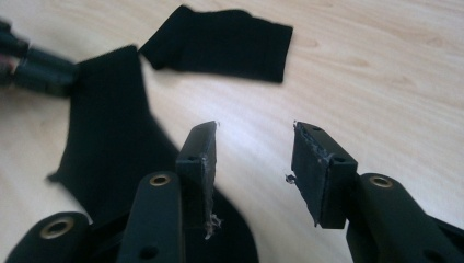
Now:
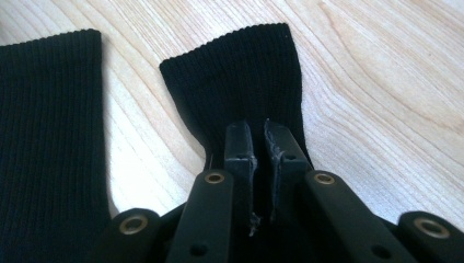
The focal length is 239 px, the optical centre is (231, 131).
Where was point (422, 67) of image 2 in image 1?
[263, 12]
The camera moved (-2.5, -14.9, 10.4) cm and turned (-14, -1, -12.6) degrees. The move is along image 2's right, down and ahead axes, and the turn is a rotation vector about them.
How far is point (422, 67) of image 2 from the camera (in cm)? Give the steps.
Match in image 1: (263, 12)
Lens distortion: small
Corrected for the turn = (263, 12) rotated by (14, 1, 12.6) degrees = (310, -60)
Parallax in y = -60 - 67 = -127 px
Pixels from centre = -60 - 131 = -191 px
Depth = (focal length · move down - pixels from centre · move ahead) / parallax = (239 · (-14.9) - (-191) · 10.4) / (-127) = (-3561.1 - (-1986.4)) / (-127) = -1574.7 / (-127) = 12.4 cm
